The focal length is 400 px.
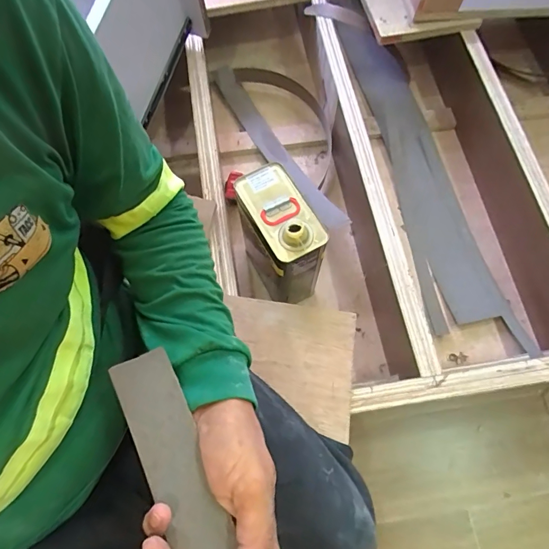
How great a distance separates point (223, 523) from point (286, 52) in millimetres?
1092

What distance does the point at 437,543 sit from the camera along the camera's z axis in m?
0.849

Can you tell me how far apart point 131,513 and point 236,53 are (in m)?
1.110

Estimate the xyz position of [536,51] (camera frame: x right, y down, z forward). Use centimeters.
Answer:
(60.4, -51.5, 93.1)

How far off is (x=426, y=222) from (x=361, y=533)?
2.554 feet

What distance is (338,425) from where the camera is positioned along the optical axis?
575mm

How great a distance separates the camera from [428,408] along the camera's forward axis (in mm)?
925

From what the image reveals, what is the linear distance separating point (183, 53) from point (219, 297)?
719 millimetres

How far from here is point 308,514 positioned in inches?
17.60

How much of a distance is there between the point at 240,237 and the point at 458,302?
522mm

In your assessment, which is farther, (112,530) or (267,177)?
(267,177)

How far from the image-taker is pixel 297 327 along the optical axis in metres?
0.631

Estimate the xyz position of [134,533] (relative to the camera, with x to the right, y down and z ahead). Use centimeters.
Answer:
(-13.6, 25.2, 39.3)

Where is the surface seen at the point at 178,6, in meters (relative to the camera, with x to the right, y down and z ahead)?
(-0.189, -0.526, 0.792)

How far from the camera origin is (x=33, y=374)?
11.36 inches

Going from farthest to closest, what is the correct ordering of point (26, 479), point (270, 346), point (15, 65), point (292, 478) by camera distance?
point (270, 346) > point (292, 478) > point (26, 479) > point (15, 65)

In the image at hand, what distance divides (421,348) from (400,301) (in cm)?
8.8

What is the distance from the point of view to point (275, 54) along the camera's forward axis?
107.6cm

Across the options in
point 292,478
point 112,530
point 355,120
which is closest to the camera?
point 112,530

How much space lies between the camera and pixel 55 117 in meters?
0.245

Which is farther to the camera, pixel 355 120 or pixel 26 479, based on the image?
pixel 355 120

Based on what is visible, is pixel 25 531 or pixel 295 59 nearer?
pixel 25 531

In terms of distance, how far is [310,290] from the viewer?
81.5 centimetres
